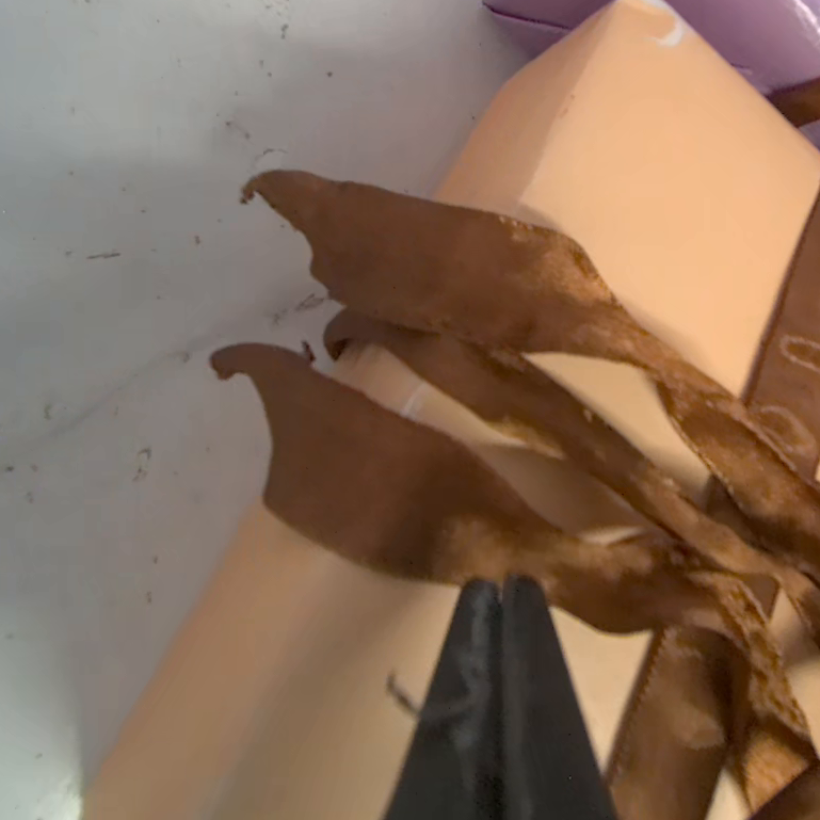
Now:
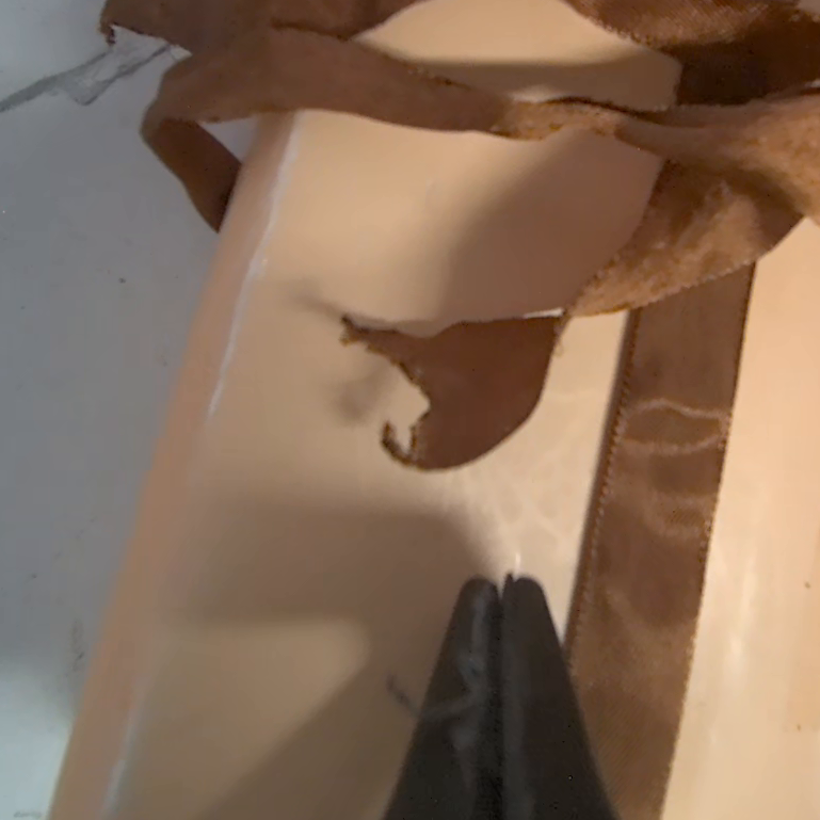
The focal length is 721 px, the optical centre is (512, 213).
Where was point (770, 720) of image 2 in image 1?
out of view
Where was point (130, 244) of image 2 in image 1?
hidden
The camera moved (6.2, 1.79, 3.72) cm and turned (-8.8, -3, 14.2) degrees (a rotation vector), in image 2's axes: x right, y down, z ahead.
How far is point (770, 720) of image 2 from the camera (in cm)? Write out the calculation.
Match in image 1: out of view, so can't triangulate
Depth by eye ~ 11.5 cm
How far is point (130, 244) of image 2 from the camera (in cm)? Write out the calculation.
Match in image 1: hidden, so can't triangulate
Depth by eye ~ 13.9 cm
